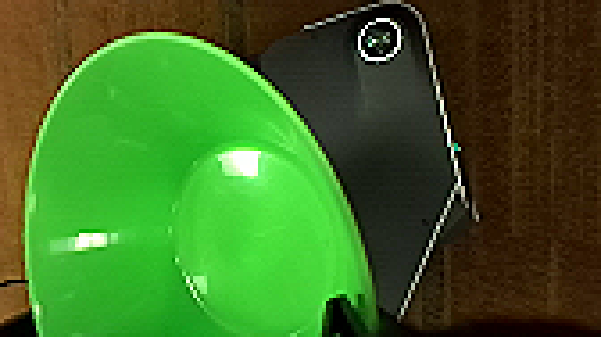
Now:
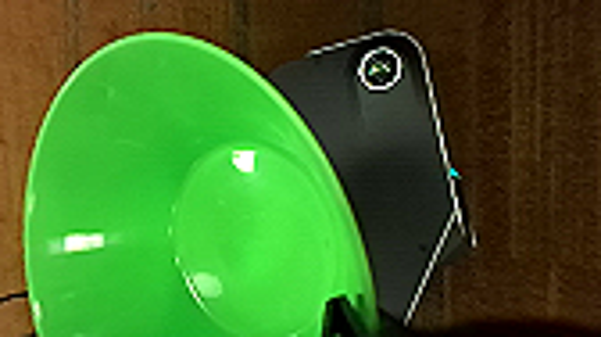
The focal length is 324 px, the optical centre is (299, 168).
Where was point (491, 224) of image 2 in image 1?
[492, 202]
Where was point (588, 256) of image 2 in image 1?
[588, 231]
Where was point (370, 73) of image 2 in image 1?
[369, 45]
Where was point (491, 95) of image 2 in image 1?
[491, 71]
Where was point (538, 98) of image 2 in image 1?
[538, 73]
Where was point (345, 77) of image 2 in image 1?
[342, 49]
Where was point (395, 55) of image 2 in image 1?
[395, 26]
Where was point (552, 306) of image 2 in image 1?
[553, 282]
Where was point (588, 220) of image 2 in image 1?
[589, 195]
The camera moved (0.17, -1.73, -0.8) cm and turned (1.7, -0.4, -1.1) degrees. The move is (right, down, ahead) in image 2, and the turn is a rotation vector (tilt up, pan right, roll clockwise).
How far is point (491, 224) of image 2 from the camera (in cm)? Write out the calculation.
In image 1: (492, 202)
Lens distortion: small
With the camera's turn undone = (492, 202) rotated by (-1.7, 0.4, 1.1) degrees = (495, 216)
Parallax in y = 216 - 224 = -8 px, too small to triangulate
Depth by eye: about 63.4 cm
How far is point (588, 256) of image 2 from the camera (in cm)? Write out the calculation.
In image 1: (588, 231)
Lens distortion: small
With the camera's turn undone = (588, 231) rotated by (-1.7, 0.4, 1.1) degrees = (593, 247)
Parallax in y = 247 - 256 = -9 px, too small to triangulate
Depth by eye: about 57.9 cm
